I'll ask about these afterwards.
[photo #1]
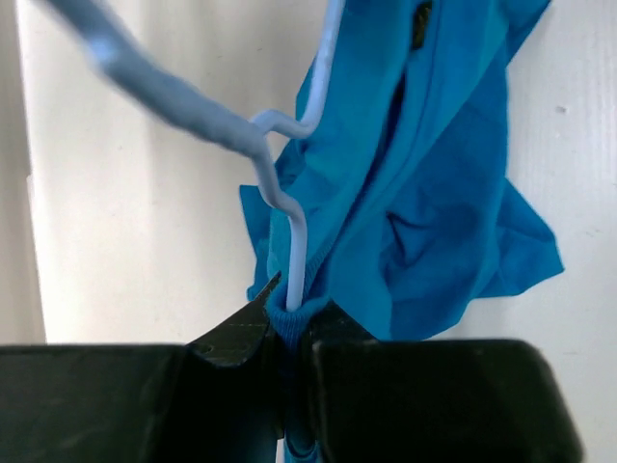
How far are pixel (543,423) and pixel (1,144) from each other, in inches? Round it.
About 26 inches.
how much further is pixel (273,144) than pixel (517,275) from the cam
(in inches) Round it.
Around 3 inches, I think.
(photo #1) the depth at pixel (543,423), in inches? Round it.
The camera is 1 inch from pixel (543,423).
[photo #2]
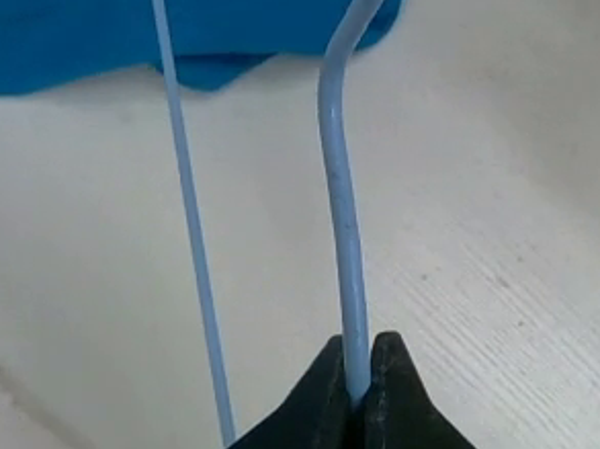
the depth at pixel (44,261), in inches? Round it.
It's roughly 14 inches from the lens.
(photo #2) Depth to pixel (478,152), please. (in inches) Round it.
I'd estimate 15 inches.
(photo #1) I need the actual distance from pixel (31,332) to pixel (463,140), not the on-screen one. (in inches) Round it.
They're about 23 inches apart.
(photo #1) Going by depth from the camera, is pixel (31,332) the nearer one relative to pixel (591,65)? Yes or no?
no
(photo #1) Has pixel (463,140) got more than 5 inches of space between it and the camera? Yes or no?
yes
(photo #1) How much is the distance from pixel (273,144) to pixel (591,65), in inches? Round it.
About 10 inches apart.
